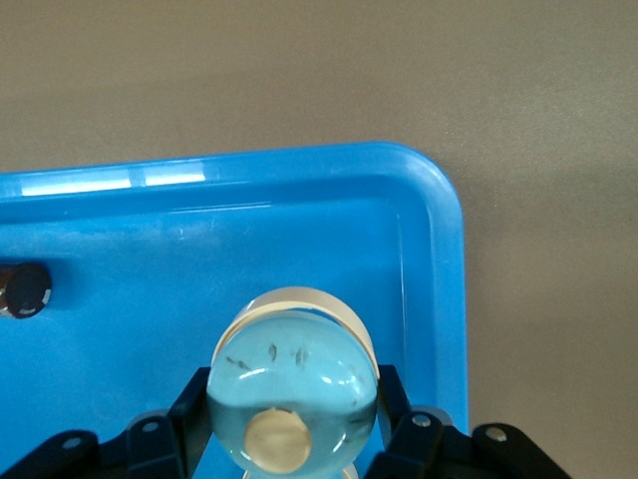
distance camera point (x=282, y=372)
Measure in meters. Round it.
0.11 meters
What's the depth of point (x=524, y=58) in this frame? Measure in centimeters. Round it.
18 centimeters
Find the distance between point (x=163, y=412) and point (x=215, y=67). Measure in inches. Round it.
6 inches
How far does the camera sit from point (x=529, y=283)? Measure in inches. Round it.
8 inches
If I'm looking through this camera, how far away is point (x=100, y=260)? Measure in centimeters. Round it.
21 centimeters
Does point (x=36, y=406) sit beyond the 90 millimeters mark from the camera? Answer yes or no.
yes
